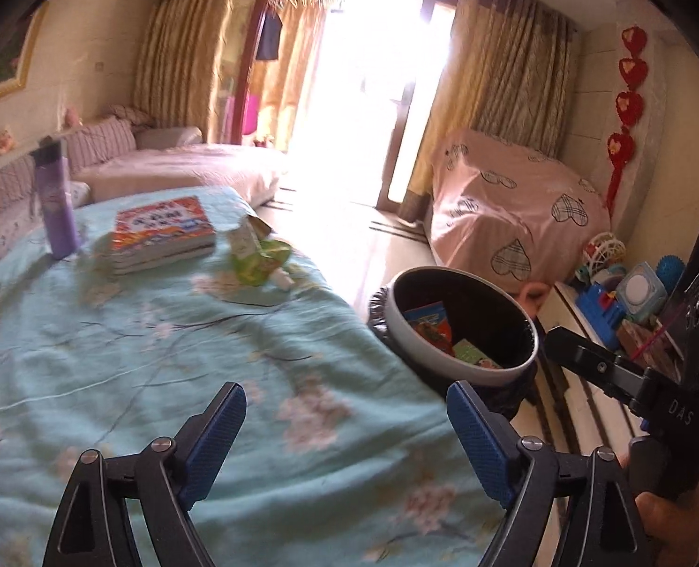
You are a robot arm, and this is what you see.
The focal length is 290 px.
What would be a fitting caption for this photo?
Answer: A robot gripper reaches over a cloth-covered surface in a sunlit living room.
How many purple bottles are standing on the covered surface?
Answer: There is one purple bottle.
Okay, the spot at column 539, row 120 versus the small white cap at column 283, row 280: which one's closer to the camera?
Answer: the small white cap at column 283, row 280
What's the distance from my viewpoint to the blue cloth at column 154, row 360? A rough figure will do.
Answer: about 22 centimeters
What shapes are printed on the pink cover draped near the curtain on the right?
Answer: Hearts, some of them checked
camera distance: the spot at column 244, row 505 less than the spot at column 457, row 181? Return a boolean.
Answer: true
